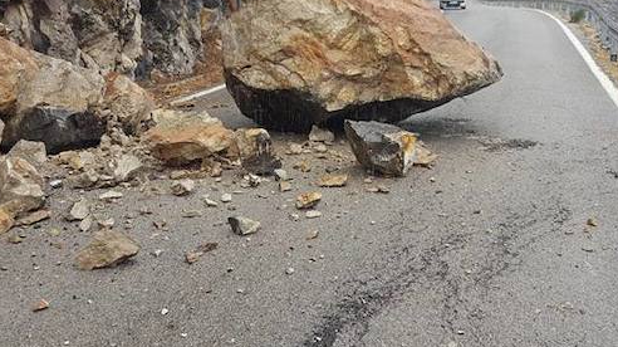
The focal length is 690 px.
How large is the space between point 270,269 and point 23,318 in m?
1.30

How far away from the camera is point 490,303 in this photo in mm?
3583

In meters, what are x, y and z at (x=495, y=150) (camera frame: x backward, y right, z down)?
(-6.71, 1.84, -0.23)

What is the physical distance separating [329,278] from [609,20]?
15226mm

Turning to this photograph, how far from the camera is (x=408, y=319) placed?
11.3 ft

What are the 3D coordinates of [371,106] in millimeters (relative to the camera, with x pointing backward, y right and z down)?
(-7211, 655, -706)

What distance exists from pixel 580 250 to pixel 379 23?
3.77 metres

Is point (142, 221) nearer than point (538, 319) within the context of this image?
No

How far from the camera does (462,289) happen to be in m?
3.75

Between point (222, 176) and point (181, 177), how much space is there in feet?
1.12

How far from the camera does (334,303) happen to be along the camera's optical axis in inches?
144

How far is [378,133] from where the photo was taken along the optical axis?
6013mm

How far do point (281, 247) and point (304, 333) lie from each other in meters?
1.14

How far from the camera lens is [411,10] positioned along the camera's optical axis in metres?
7.62

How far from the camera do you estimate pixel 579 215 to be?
482 centimetres

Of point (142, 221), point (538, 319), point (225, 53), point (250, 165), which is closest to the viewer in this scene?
point (538, 319)

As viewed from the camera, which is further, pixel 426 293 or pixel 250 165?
pixel 250 165

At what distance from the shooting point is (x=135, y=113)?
7619 millimetres

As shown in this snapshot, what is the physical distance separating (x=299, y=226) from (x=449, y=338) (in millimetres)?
1743

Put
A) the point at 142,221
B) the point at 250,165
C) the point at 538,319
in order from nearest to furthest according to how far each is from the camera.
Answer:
the point at 538,319, the point at 142,221, the point at 250,165

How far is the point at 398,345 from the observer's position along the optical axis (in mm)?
3233

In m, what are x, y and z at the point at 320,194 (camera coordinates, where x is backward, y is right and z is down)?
(-5.44, 0.10, 0.16)

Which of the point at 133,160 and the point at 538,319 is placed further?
the point at 133,160
